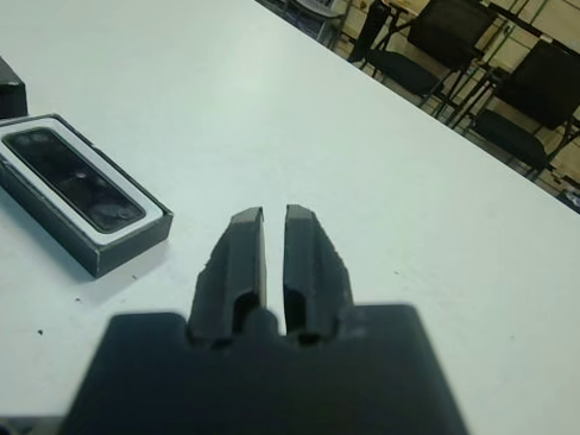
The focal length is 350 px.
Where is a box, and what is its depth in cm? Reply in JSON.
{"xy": [98, 212], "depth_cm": 18.3}
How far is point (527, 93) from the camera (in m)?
1.948
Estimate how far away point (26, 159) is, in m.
0.189
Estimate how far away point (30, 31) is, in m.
0.321
